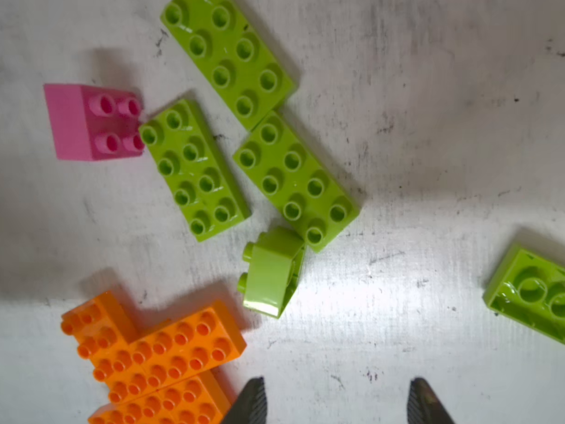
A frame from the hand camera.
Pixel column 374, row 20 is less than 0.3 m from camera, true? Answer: yes
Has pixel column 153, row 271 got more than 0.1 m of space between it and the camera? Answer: yes
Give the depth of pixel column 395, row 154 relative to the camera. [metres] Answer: 0.152 m
